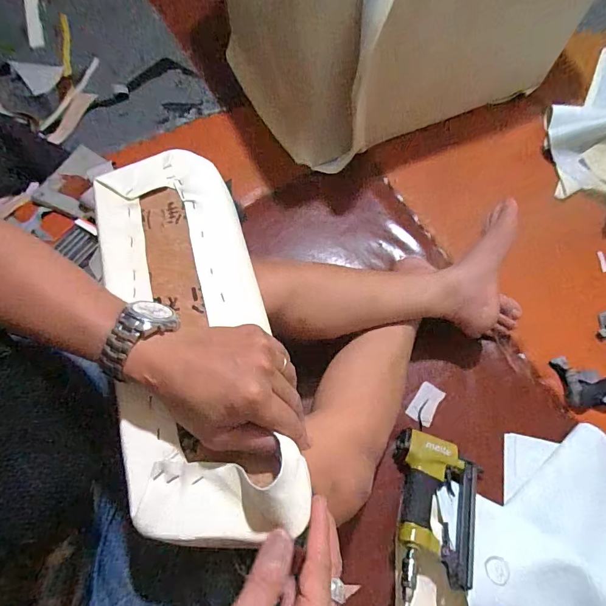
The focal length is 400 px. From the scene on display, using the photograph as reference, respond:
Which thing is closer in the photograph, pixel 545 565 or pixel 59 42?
pixel 545 565

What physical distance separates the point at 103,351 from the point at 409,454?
503mm

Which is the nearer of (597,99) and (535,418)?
(535,418)

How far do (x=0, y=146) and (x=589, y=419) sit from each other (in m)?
1.24

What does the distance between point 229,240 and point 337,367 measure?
0.837 ft

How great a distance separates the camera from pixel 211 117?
3.042 ft

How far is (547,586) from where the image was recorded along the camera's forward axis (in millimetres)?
558

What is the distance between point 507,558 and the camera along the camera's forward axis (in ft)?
1.88

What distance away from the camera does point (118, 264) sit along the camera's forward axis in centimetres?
40.5

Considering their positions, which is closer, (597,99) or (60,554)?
(60,554)

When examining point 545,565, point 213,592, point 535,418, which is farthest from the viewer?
point 535,418

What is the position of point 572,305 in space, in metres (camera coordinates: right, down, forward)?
(0.593, 0.005, 0.881)

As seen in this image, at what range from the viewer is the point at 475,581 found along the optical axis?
0.55 metres

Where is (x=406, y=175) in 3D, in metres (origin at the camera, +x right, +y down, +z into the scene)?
(0.229, -0.283, 0.888)

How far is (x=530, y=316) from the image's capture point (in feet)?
3.02

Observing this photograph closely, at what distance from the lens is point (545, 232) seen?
34.72 inches

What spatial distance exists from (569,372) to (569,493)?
200 mm

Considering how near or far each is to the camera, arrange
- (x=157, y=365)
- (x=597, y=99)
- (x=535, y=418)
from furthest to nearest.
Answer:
1. (x=597, y=99)
2. (x=535, y=418)
3. (x=157, y=365)

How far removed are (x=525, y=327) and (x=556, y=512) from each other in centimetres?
42.9

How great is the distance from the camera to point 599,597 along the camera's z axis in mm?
547

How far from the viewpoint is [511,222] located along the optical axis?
2.275ft

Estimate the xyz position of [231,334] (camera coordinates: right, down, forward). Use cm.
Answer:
(-5.9, 2.6, 33.0)

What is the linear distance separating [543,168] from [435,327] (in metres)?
0.49
